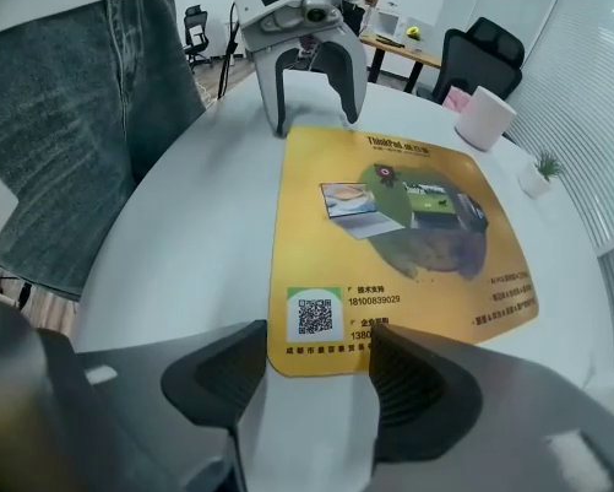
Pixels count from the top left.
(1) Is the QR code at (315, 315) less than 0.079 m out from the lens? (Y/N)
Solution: N
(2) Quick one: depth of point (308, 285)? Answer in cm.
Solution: 12.6 cm
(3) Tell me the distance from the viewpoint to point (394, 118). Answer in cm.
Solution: 23.3 cm
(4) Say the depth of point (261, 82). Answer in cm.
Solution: 14.9 cm
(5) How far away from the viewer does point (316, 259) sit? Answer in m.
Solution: 0.134 m
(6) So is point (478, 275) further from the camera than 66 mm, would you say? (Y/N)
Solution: Y
